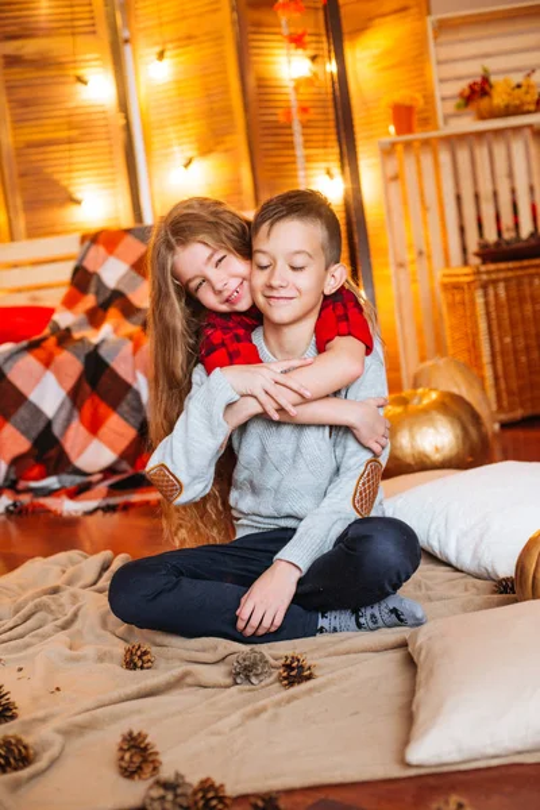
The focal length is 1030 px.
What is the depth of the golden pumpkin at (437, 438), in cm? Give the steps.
Edge pixels: (389, 436), (489, 436)
Real size: about 26.6 cm
Apparent size = 489 - 389 = 100 px
Depth = focal length * real size / apparent size = 1030 * 26.6 / 100 = 274.0 cm
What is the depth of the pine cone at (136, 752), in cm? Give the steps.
Edge pixels: (138, 731), (138, 780)
Real size: about 5.4 cm
Apparent size = 780 - 731 = 49 px
Depth = focal length * real size / apparent size = 1030 * 5.4 / 49 = 113.5 cm
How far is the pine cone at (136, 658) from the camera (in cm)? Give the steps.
Edge pixels: (122, 659), (154, 659)
Real size: about 4.6 cm
Apparent size = 154 - 122 = 32 px
Depth = focal length * real size / apparent size = 1030 * 4.6 / 32 = 148.1 cm
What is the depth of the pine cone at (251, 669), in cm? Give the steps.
Edge pixels: (231, 667), (271, 667)
Real size: about 5.3 cm
Apparent size = 271 - 231 = 40 px
Depth = focal length * real size / apparent size = 1030 * 5.3 / 40 = 136.5 cm
